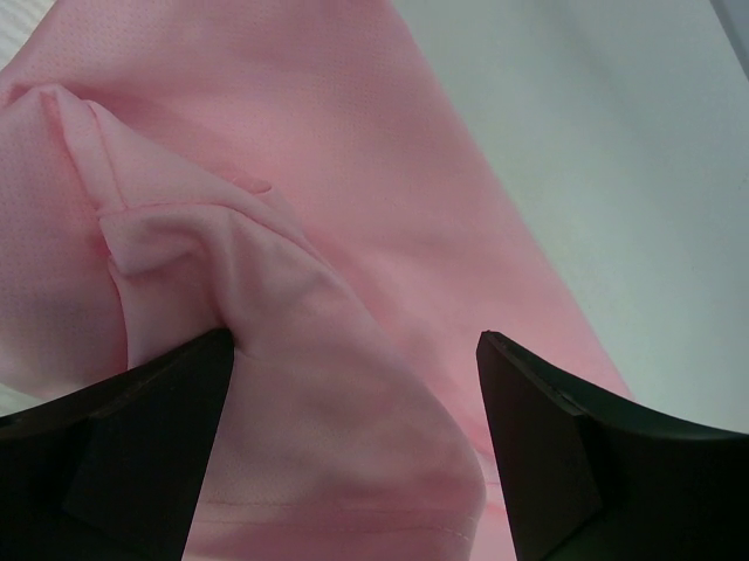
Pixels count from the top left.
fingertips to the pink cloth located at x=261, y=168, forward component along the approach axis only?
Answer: 0.043m
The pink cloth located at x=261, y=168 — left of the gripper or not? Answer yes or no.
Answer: Yes
